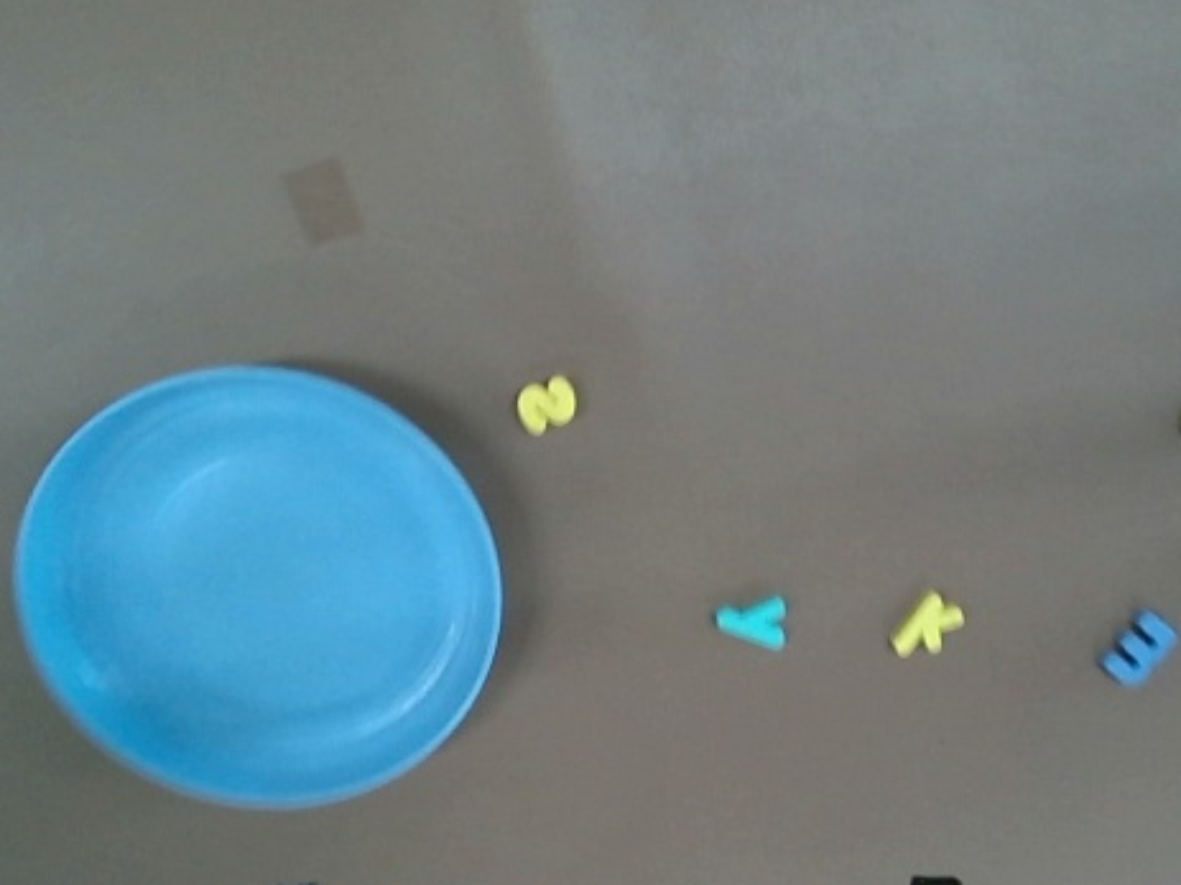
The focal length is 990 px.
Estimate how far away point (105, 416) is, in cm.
39.0
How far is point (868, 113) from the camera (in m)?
0.419
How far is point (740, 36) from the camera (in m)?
0.404
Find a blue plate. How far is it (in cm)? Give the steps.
Location: (258, 567)
Edges: (16, 587), (498, 587)
Span in the image = 498 − 16 = 482 px
Actual span ≈ 19.9 cm
Depth = focal length × actual span ÷ span in the image = 990 × 19.9 ÷ 482 = 40.9 cm
